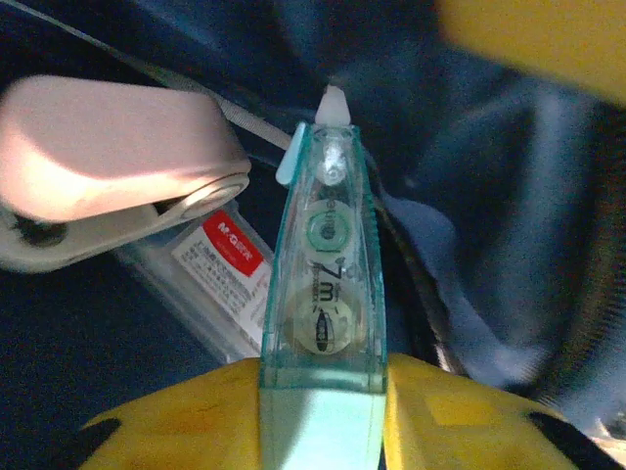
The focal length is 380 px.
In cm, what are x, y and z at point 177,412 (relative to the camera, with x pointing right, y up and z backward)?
(-2.6, -3.3, -7.1)

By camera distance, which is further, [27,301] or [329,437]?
[27,301]

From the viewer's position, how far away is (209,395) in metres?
0.073

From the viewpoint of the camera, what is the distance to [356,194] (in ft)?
0.291

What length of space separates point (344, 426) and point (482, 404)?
0.088 feet

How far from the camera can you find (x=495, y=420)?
0.064 m

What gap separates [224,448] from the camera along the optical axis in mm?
59

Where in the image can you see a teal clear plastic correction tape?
(328, 284)

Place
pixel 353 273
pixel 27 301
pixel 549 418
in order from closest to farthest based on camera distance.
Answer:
1. pixel 549 418
2. pixel 353 273
3. pixel 27 301

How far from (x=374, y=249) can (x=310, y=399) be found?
0.112 ft

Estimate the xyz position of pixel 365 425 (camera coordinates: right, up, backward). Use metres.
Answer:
(0.010, -0.038, -0.077)

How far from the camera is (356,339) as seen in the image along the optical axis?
0.079 m

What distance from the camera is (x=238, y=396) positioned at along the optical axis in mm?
72

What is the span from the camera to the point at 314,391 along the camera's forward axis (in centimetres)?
7.6

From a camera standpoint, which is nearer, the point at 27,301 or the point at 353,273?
the point at 353,273

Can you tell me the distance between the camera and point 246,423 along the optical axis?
7.1 cm

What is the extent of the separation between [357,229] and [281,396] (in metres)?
0.039
